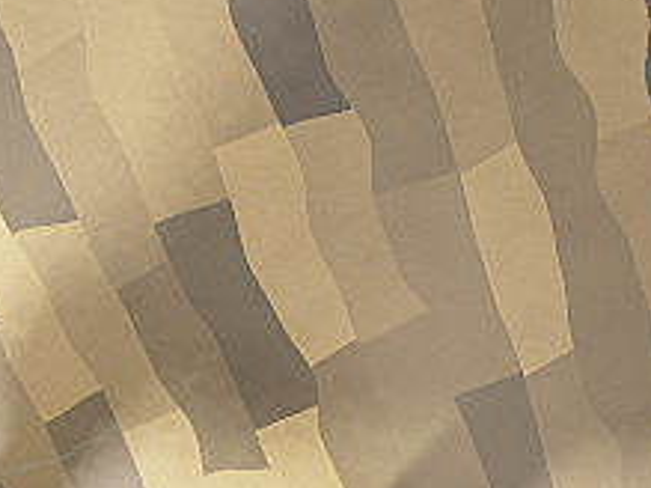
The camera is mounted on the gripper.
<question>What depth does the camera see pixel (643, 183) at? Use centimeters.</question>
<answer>14.2</answer>
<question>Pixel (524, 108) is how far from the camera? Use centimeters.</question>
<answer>13.7</answer>
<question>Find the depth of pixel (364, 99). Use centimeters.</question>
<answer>13.1</answer>
